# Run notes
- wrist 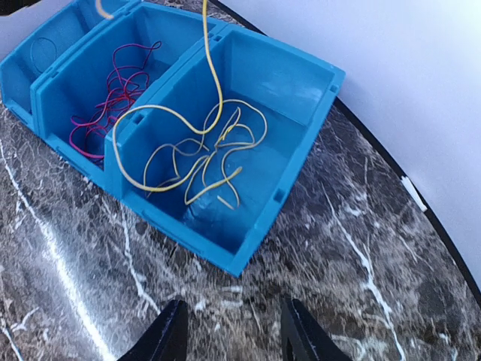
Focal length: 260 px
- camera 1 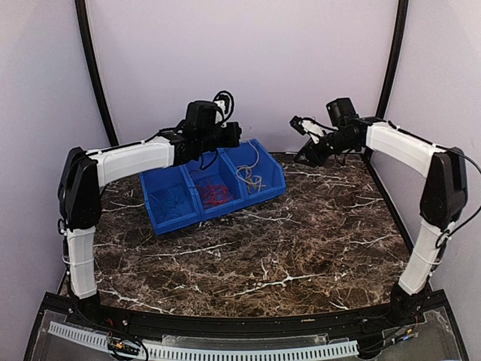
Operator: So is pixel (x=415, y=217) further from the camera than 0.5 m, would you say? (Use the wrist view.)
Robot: No.
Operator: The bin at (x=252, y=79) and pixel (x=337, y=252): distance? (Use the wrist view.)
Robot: Around 0.251 m.
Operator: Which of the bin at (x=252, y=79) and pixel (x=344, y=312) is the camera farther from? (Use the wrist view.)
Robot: The bin at (x=252, y=79).
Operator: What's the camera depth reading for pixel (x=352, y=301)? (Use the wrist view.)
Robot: Around 0.267 m.
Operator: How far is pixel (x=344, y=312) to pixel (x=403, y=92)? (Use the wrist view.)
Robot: Around 0.295 m.
